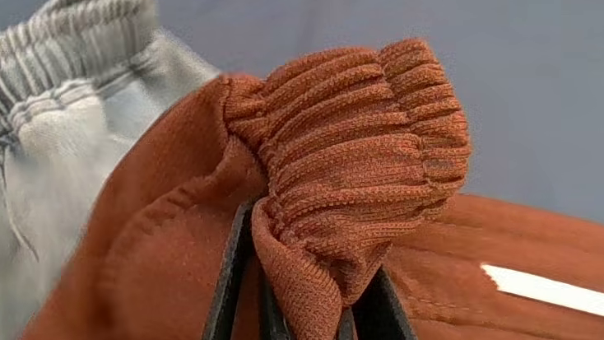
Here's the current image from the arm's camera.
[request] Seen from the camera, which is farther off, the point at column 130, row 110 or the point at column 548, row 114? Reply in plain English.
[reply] Probably the point at column 548, row 114.
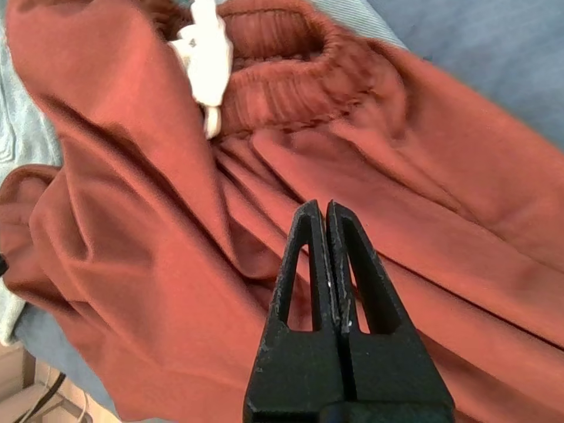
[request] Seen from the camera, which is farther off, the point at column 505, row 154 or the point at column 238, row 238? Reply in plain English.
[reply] Probably the point at column 238, row 238.
